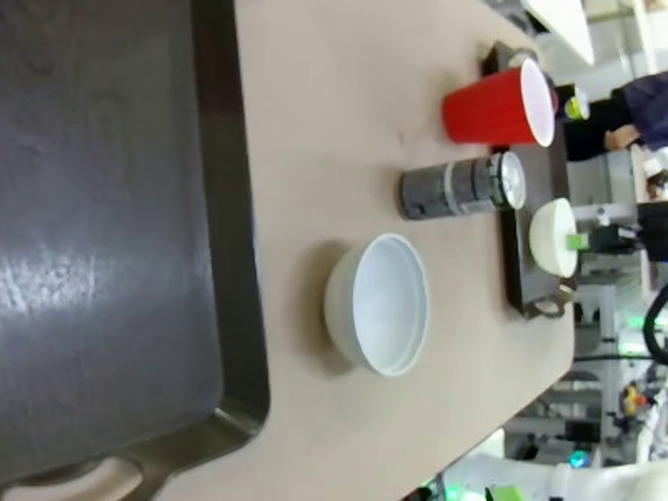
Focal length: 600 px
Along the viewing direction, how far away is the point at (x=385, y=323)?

Roughly 503 mm.

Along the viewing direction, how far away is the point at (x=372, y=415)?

Roughly 521 mm.

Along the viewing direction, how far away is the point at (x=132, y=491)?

Roughly 306 mm.

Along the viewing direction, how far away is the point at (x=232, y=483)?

Roughly 394 mm.

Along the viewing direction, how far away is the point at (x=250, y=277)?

Roughly 386 mm.

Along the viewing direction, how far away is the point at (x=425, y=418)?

Roughly 588 mm.

